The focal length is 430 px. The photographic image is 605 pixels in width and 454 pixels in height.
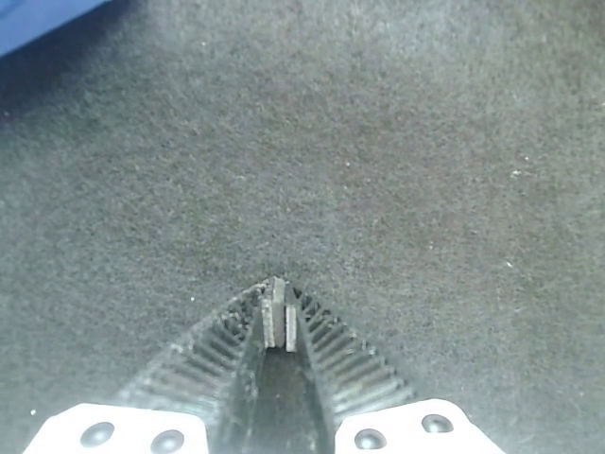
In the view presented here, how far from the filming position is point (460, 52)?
12.0 centimetres

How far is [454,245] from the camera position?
12.6cm

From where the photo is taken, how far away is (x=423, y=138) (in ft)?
0.40

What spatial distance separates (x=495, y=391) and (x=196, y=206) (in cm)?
10.6

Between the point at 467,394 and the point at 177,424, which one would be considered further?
the point at 467,394

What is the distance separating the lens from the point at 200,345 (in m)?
0.10

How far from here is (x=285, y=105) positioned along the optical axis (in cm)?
12.5

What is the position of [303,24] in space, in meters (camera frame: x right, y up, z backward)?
(0.002, 0.056, -0.123)

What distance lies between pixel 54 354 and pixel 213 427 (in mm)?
80

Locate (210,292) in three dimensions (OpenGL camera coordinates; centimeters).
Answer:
(-2.7, -2.2, -13.0)

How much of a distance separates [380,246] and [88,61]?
0.337 ft

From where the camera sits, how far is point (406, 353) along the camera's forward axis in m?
0.13

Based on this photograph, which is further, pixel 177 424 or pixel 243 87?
pixel 243 87

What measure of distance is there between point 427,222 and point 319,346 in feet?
0.17

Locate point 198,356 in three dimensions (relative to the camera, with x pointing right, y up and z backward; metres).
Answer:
(-0.022, -0.030, -0.095)

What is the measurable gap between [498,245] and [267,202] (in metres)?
0.07

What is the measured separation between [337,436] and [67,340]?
0.314 feet

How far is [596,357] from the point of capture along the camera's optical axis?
0.13 metres

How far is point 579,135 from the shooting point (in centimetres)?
12.1

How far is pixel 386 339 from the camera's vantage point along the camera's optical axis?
0.427 feet
